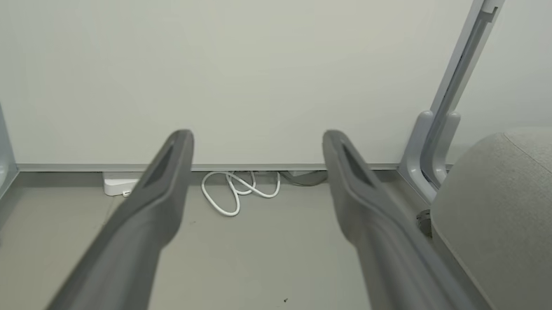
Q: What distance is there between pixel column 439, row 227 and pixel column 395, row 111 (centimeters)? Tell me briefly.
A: About 29cm.
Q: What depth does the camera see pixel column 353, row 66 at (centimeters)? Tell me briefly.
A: Somewhere near 73cm.
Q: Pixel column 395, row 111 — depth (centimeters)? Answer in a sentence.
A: Pixel column 395, row 111 sits about 82cm away.
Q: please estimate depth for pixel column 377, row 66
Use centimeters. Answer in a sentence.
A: That's 74cm.
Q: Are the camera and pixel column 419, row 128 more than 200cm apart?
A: no
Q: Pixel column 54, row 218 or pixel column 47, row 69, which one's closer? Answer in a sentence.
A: Pixel column 47, row 69 is closer.
